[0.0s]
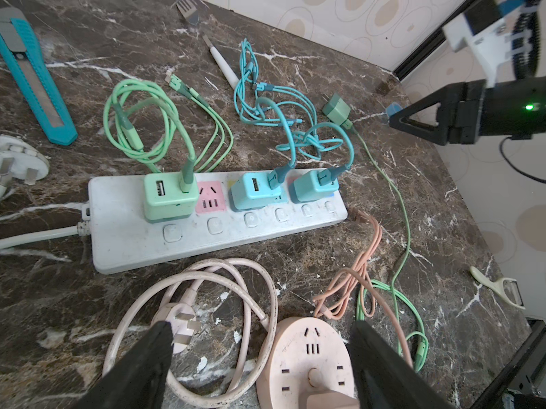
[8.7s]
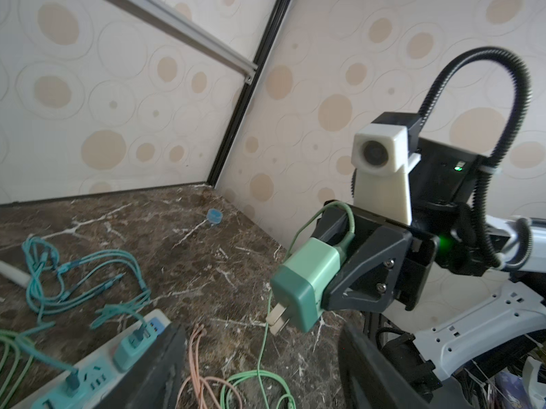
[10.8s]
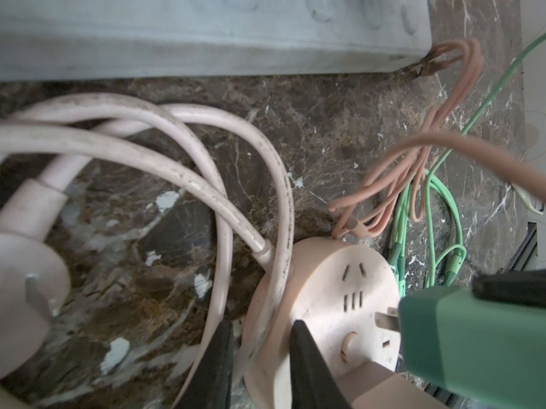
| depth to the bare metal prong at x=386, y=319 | 13.1 centimeters |
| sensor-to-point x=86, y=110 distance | 6.8 centimeters |
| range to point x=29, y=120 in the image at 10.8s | 6.0 centimeters |
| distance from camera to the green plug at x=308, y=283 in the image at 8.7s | 13.9 centimeters |
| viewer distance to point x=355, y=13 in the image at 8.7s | 67.6 centimeters |
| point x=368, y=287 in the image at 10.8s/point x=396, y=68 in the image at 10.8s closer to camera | point x=368, y=287 in the image at 10.8s |
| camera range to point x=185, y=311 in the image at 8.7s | 42.8 centimeters |
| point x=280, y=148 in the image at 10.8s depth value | 13.0 centimeters |
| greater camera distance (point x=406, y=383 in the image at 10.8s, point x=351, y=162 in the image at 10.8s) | point x=351, y=162 in the image at 10.8s |
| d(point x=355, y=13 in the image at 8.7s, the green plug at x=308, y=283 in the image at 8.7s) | 80.5 centimeters |
